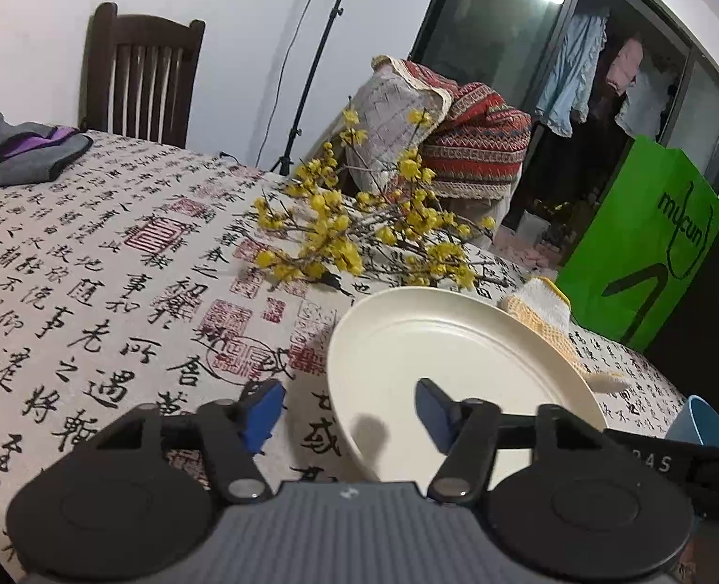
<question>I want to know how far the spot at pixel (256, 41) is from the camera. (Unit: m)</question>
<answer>I'd estimate 1.111 m.</answer>
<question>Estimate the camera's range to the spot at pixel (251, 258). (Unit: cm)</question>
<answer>Somewhere near 26.5 cm.</answer>
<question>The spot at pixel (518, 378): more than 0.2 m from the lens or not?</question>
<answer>Yes</answer>
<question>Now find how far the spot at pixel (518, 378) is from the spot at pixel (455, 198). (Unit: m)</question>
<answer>About 0.806 m, straight-line.</answer>
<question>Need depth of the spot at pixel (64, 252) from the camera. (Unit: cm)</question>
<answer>The depth is 18.8 cm.</answer>
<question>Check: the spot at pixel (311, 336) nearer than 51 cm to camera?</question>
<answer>Yes</answer>
